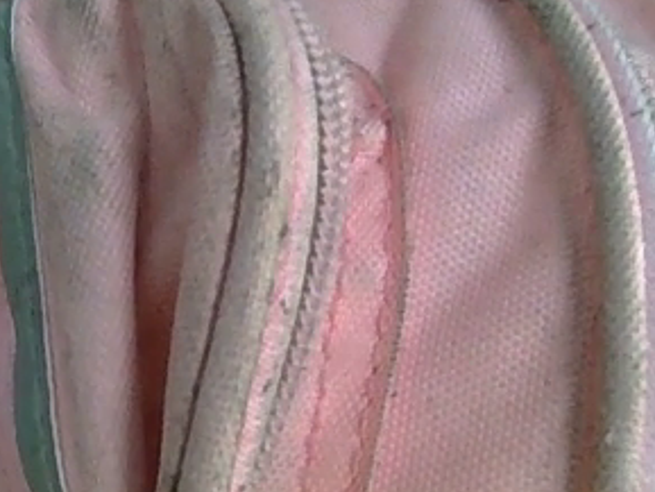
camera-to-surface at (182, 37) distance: 10 centimeters.
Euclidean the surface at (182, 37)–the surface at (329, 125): 2 centimeters.
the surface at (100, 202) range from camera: 9 centimeters.
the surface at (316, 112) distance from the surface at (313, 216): 1 centimeter.
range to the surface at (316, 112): 9 centimeters.
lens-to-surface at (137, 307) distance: 9 centimeters.
